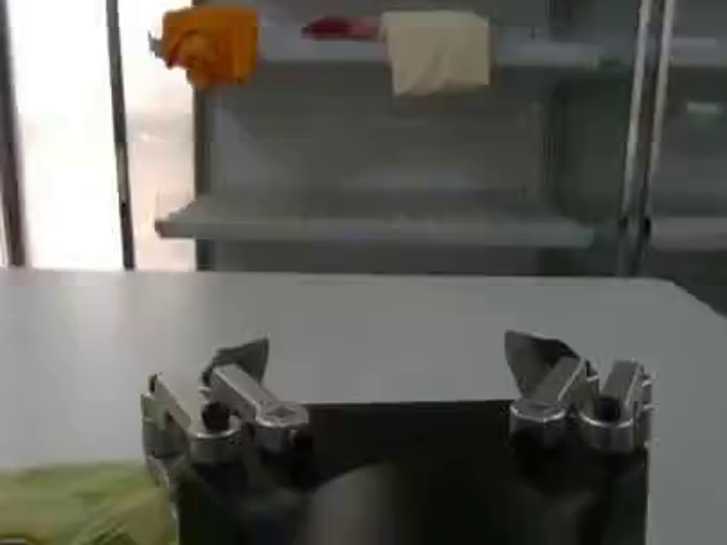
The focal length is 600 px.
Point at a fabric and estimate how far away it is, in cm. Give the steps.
Pixel: (436, 40)
Edges: (389, 53), (488, 53)
Apparent size = 488 - 389 = 99 px
Physical size ~ 19.0 cm
Distance from the camera = focal length * physical size / apparent size = 600 * 19.0 / 99 = 115.2 cm
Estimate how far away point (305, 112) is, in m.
1.536
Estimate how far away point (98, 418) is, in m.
0.385
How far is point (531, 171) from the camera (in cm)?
155.2
